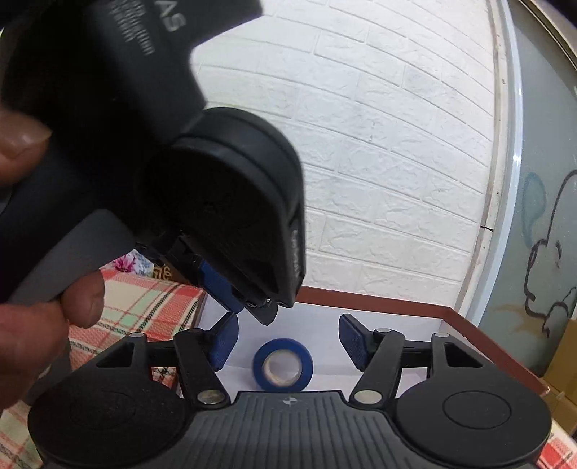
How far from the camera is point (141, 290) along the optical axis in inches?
12.85

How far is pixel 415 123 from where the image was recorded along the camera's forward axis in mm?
352

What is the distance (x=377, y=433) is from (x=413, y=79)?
488mm

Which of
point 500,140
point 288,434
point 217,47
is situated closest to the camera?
point 288,434

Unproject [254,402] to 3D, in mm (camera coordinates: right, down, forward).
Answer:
(-9, 35, 55)

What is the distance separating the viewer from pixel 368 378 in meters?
0.064

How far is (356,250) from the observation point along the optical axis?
0.369 m

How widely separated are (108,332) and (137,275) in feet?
0.506

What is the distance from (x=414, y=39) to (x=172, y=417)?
1.876ft

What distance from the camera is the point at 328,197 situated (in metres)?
0.349

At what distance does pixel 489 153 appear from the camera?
40.2cm

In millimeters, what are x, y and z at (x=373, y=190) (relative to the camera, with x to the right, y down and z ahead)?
(113, -87, 354)

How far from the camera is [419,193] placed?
0.375 metres

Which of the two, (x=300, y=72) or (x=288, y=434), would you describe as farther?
(x=300, y=72)

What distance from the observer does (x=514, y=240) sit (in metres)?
0.476

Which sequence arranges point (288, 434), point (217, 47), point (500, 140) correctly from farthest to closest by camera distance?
point (500, 140) > point (217, 47) > point (288, 434)

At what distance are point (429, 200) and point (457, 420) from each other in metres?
0.406

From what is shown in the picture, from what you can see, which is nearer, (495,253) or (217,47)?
(217,47)

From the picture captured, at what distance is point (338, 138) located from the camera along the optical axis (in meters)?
0.343

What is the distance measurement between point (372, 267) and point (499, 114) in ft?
1.486

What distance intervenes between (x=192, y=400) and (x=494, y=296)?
67.7cm

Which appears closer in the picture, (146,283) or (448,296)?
(146,283)

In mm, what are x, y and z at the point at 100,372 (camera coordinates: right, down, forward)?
(-54, 34, 55)
